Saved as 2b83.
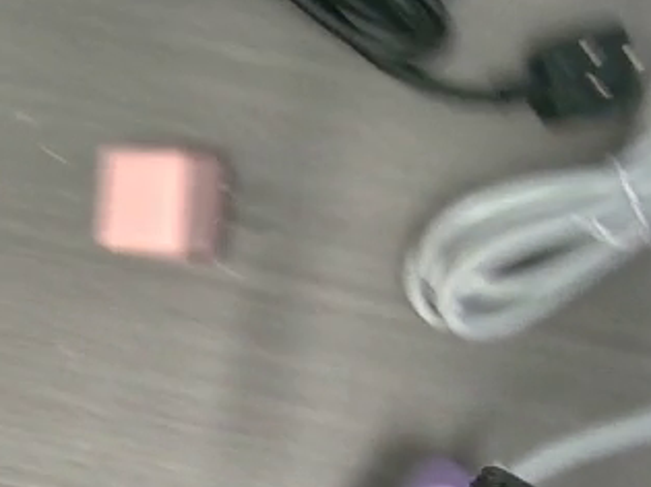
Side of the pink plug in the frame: left.
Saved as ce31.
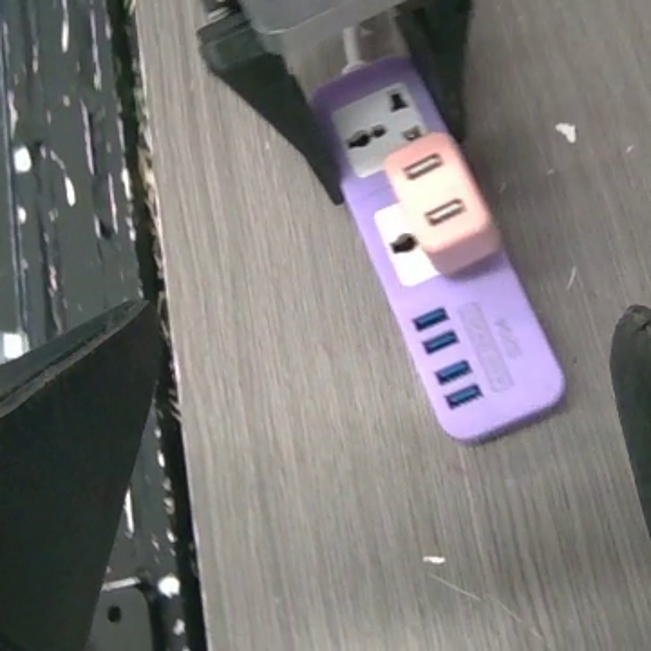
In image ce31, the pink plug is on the right.
